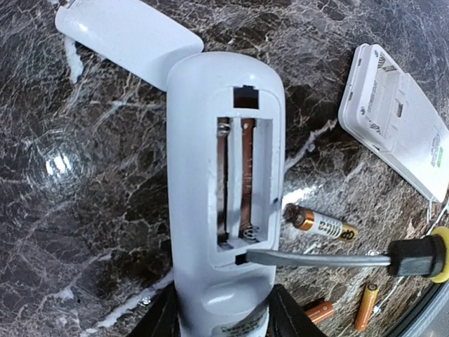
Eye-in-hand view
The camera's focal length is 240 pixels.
<question>Does the left side of the frame lie nearer to the battery at [309, 221] than the right side does?</question>
<answer>no</answer>
<question>If the image were mistakenly rotated a full 360 degrees, which side of centre would the battery at [309, 221] land on, left or right?</question>
<answer>right</answer>
